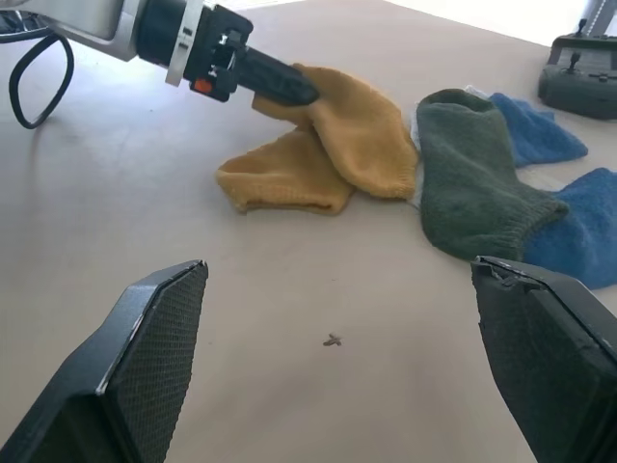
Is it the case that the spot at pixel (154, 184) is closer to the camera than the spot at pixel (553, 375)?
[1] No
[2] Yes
[1]
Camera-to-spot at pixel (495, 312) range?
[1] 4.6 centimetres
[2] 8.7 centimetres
[2]
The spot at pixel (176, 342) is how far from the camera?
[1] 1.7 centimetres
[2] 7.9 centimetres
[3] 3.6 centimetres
[2]
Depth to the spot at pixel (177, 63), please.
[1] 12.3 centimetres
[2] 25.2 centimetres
[2]
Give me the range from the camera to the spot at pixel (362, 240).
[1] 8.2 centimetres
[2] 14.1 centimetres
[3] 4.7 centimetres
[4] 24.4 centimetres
[4]
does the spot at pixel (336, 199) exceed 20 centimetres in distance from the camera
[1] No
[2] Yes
[2]
